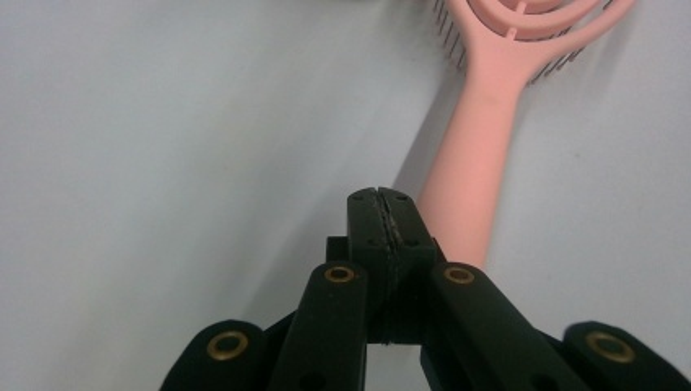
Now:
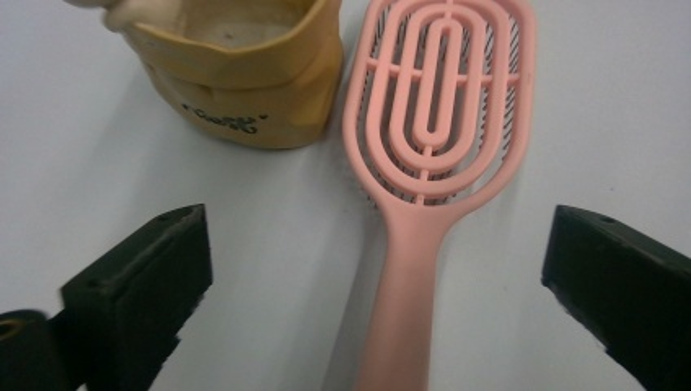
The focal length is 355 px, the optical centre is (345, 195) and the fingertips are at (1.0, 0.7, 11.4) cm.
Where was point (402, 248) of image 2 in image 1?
[483, 79]
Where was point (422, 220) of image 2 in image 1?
[510, 54]
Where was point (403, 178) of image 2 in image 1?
[498, 7]
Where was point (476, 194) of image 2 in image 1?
[576, 33]
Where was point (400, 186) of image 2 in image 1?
[492, 15]
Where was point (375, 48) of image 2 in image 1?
out of view
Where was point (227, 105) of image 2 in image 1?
out of view
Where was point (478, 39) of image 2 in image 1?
out of view
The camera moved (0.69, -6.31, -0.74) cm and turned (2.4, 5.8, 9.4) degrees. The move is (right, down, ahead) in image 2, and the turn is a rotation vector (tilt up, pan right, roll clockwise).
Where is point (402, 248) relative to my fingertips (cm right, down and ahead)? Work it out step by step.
In image 1: (483, 79)
Lens distortion: small
With the camera's turn undone = (483, 79) rotated by (-2.4, -5.8, -9.4) degrees = (423, 81)
Shift in y = 81 − 248 = -167 px
Pixels from centre = 81 − 195 = -114 px
Depth = (focal length × move down − pixels from centre × move ahead) / shift = (355 × (-6.31) − (-114) × (-0.74)) / (-167) = (-2240.05 − 84.36) / (-167) = -2324.41 / (-167) = 13.9 cm
Right of the camera = (x − centre x) × depth / focal length = (402 − 345) × 13.9 / 355 = 2.2 cm
Down from the camera = (y − centre y) × depth / focal length = (248 − 195) × 13.9 / 355 = 2.1 cm
Offset = (right, down, depth) − fingertips = (2.2, 2.1, 13.9) − (1.0, 0.7, 11.4) = (1.2, 1.4, 2.5) cm
If I closed now, would that point be between the fingertips? no
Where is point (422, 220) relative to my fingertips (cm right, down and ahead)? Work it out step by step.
In image 1: (510, 54)
Lens distortion: small
With the camera's turn undone = (510, 54) rotated by (-2.4, -5.8, -9.4) degrees = (444, 55)
Shift in y = 55 − 220 = -165 px
Pixels from centre = 55 − 195 = -140 px
Depth = (focal length × move down − pixels from centre × move ahead) / shift = (355 × (-6.31) − (-140) × (-0.74)) / (-165) = (-2240.05 − 103.6) / (-165) = -2343.65 / (-165) = 14.2 cm
Right of the camera = (x − centre x) × depth / focal length = (422 − 345) × 14.2 / 355 = 3.1 cm
Down from the camera = (y − centre y) × depth / focal length = (220 − 195) × 14.2 / 355 = 1.0 cm
Offset = (right, down, depth) − fingertips = (3.1, 1.0, 14.2) − (1.0, 0.7, 11.4) = (2.1, 0.3, 2.8) cm
If I closed now, would that point be between the fingertips? no
